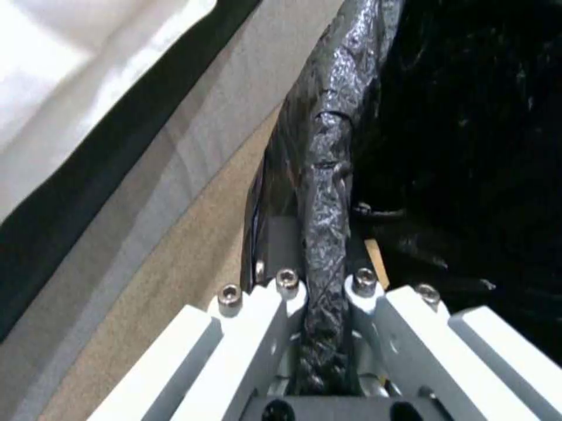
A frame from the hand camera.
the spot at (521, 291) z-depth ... 206 mm.
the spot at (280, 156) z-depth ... 125 mm.
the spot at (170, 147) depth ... 428 mm.
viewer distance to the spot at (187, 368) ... 64 mm.
